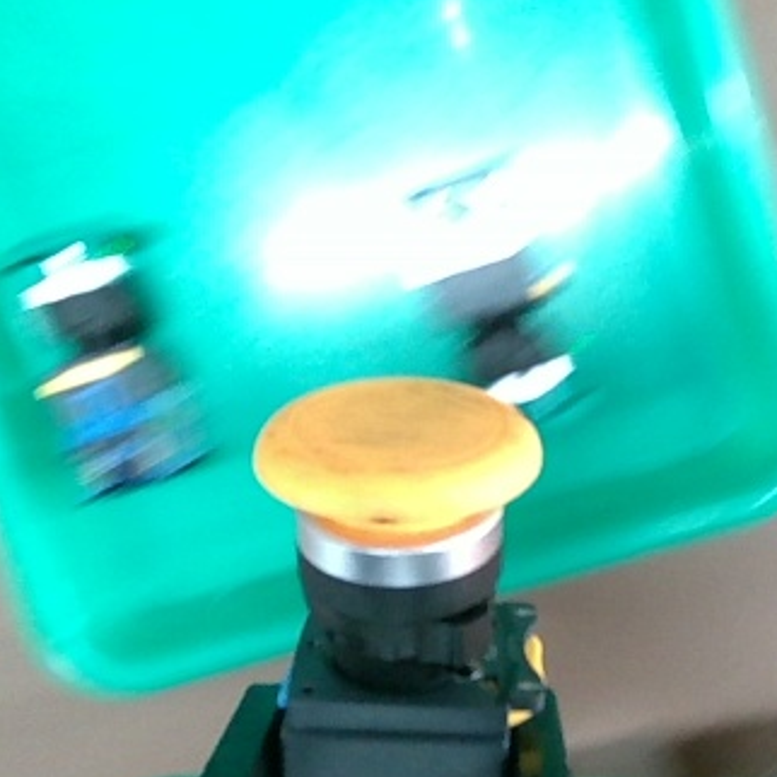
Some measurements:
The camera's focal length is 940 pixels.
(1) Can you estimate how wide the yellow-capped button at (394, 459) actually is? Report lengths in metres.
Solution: Around 0.041 metres
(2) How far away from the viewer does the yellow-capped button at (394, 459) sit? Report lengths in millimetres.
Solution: Around 130 millimetres
